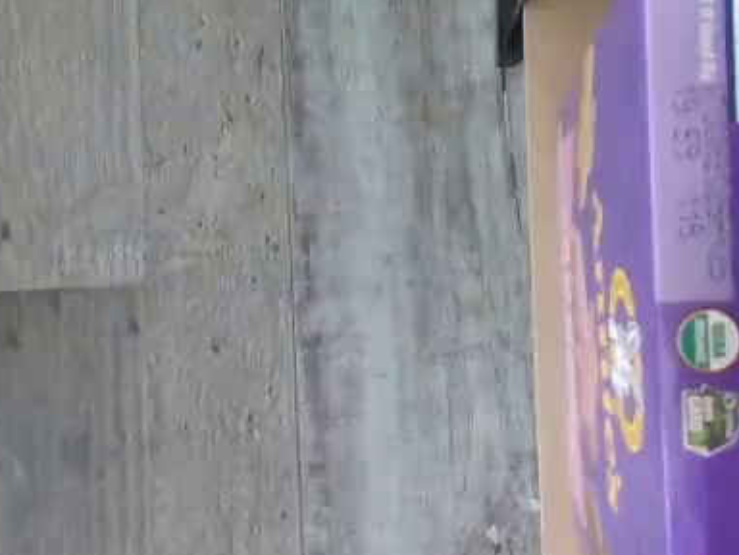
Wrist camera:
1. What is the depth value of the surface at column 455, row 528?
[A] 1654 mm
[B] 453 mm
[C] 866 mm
B
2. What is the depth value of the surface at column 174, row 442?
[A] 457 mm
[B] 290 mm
A
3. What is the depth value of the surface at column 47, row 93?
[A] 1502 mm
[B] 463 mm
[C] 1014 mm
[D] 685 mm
B
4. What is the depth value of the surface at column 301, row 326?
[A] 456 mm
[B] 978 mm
A
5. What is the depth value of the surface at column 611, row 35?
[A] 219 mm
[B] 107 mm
A
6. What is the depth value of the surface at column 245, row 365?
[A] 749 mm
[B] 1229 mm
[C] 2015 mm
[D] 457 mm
D
